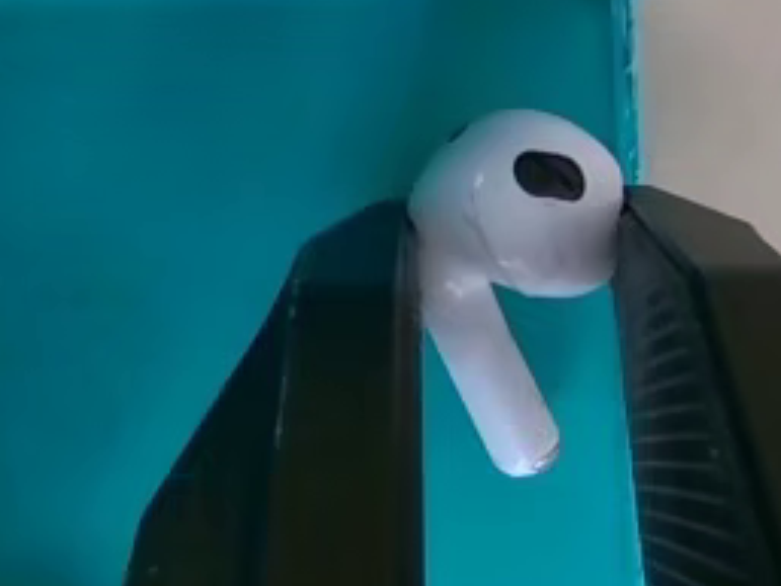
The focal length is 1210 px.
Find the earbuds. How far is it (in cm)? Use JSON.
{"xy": [512, 223], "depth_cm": 9.5}
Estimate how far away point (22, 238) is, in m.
0.110
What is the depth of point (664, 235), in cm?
8.3
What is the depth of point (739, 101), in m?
0.122
